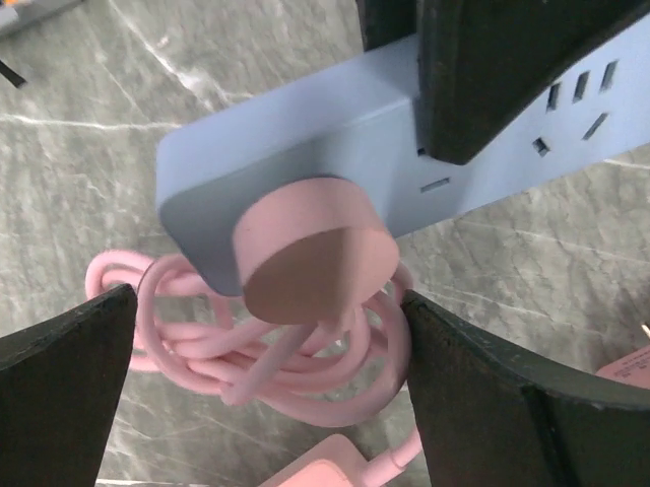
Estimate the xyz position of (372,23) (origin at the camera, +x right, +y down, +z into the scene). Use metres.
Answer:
(0.011, -0.051, 0.104)

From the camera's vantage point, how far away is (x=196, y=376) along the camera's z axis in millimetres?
142

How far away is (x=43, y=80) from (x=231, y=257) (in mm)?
245

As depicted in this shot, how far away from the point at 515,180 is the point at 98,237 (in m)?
0.233

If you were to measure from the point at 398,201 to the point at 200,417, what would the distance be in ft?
0.625

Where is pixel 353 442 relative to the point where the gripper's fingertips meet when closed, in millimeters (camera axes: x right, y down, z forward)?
(34, 83, 77)

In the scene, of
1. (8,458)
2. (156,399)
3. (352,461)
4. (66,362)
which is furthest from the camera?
(156,399)

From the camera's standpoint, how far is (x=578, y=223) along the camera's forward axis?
20.4cm

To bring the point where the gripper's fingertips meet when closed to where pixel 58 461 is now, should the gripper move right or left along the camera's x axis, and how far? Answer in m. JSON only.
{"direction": "left", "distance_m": 0.040}

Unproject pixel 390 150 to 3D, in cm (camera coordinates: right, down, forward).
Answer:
(1.5, -2.1, 10.2)

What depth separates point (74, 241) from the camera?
0.854 ft

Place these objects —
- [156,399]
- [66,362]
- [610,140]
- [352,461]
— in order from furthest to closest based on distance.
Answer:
[156,399] > [352,461] > [610,140] > [66,362]

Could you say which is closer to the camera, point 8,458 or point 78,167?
point 8,458

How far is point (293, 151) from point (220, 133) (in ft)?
0.061

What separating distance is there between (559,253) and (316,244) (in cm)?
15.7

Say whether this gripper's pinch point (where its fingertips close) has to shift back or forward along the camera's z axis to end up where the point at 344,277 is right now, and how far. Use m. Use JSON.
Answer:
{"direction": "back", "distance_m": 0.049}

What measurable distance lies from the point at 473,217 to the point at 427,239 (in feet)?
0.077

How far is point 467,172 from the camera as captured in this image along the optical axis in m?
0.115

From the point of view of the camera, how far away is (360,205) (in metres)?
0.096

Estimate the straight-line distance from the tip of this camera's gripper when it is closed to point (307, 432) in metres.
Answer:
0.116

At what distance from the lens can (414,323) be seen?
132 millimetres

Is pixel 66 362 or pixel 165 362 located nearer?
pixel 66 362

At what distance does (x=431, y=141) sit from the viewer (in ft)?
0.324

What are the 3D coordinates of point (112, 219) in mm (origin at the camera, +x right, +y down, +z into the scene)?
(-129, -15, 255)

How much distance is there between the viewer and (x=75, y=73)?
0.853 feet

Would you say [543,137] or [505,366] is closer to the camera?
[505,366]

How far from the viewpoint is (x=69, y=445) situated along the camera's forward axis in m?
0.097
